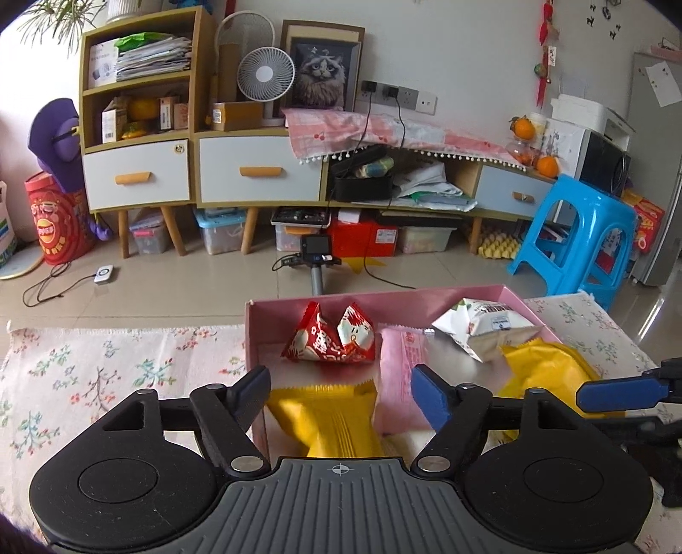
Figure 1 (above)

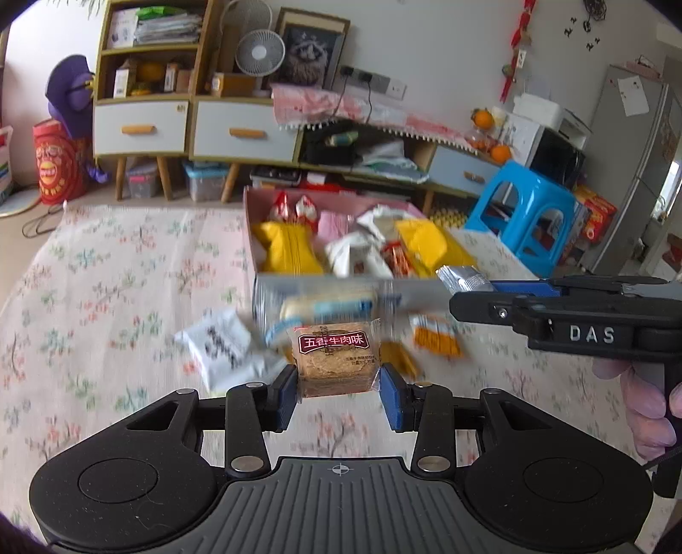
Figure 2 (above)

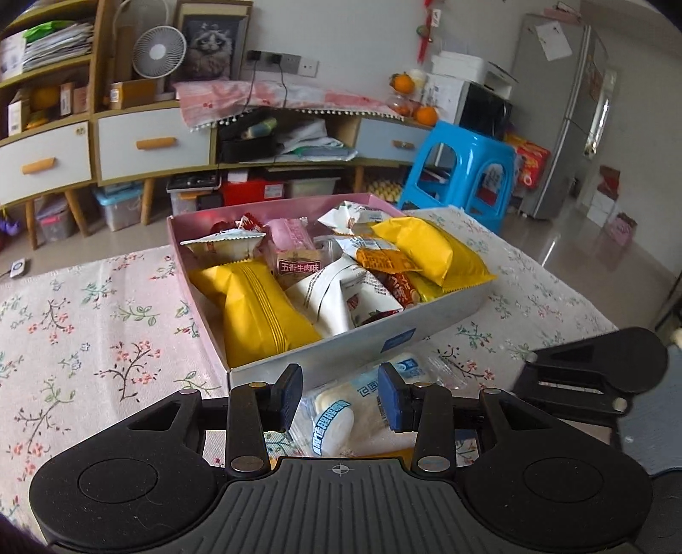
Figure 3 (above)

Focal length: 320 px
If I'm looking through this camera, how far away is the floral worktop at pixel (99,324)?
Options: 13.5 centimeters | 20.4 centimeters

20.4 centimeters

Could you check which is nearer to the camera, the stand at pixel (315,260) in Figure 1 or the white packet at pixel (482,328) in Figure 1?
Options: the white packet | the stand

the white packet

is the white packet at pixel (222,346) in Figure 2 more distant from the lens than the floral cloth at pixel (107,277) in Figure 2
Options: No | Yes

No

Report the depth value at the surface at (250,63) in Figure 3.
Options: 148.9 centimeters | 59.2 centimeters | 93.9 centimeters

93.9 centimeters

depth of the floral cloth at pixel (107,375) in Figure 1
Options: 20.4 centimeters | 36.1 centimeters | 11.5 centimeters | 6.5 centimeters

20.4 centimeters

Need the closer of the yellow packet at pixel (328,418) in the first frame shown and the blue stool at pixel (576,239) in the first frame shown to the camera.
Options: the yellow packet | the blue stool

the yellow packet

